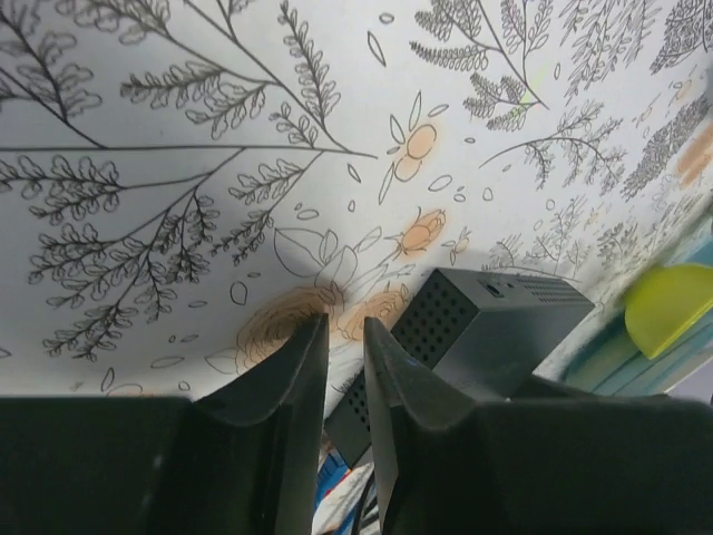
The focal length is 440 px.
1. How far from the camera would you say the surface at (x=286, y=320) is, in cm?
13.9 centimetres
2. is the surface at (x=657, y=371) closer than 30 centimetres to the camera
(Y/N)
N
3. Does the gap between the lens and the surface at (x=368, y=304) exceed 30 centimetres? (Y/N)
N
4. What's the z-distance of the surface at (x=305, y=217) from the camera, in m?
0.114 metres
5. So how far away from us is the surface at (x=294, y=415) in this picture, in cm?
7.0 centimetres
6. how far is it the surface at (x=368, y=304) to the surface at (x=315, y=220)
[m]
0.055 metres
